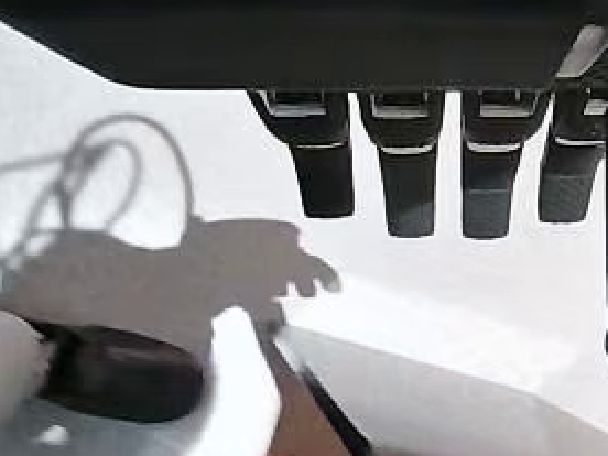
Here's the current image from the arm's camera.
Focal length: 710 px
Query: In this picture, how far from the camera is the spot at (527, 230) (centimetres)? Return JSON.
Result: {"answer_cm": 67.3}
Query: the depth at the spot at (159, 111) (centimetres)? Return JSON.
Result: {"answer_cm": 62.5}
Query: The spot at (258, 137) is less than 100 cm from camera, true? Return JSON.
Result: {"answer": true}
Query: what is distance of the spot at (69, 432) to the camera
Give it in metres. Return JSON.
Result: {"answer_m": 0.567}
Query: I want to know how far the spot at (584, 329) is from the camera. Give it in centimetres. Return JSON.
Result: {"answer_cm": 66.3}
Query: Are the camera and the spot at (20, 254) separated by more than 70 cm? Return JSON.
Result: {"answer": false}
